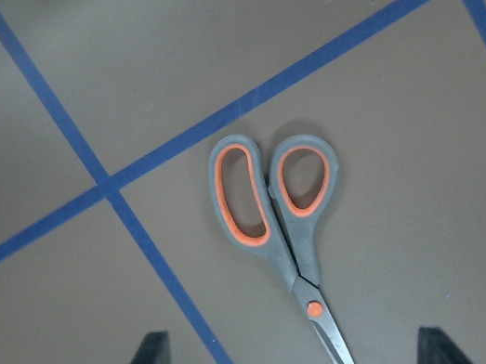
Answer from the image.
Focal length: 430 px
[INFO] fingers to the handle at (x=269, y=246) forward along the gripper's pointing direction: 8.6 centimeters.
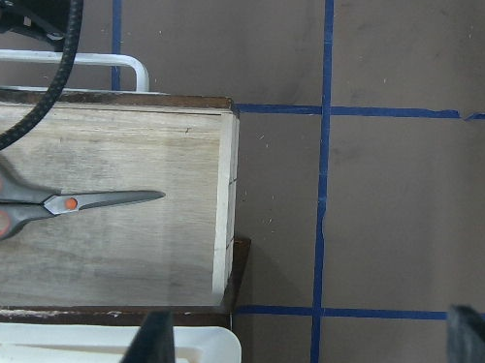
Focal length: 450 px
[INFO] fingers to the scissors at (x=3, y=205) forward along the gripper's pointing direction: 23.3 centimeters.
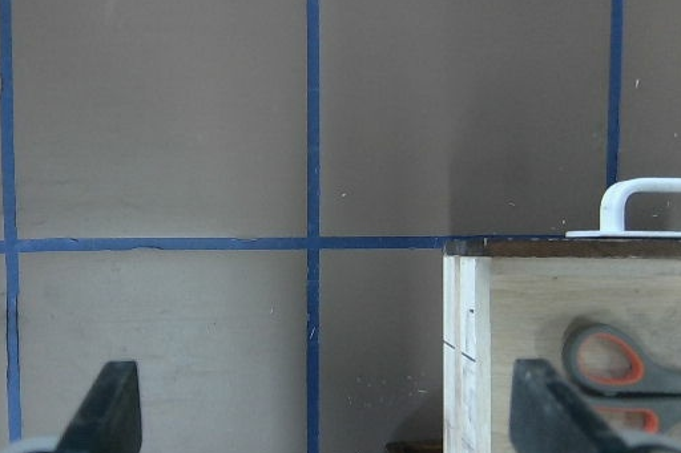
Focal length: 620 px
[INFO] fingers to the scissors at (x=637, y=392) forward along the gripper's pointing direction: 20.4 centimeters.
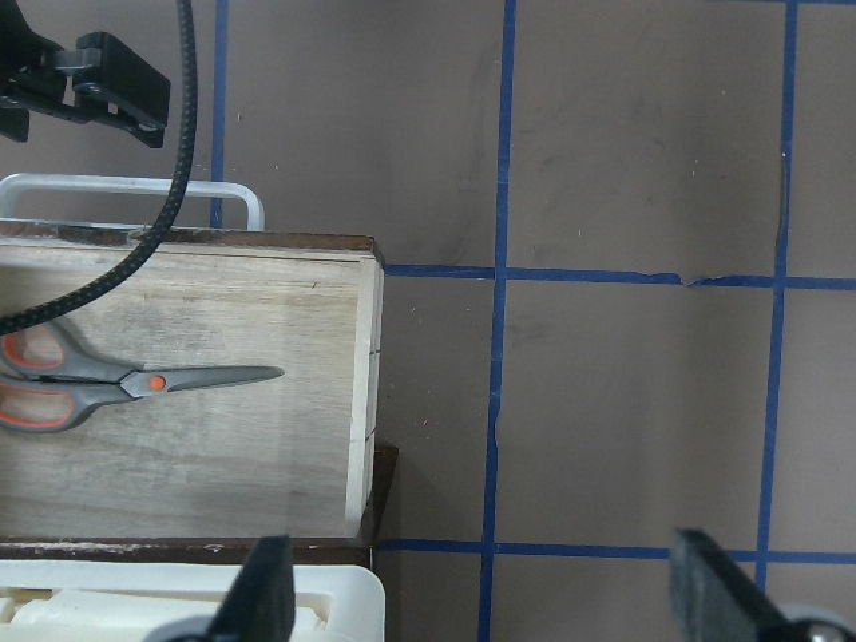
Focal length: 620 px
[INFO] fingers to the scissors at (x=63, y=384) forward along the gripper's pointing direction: 24.1 centimeters.
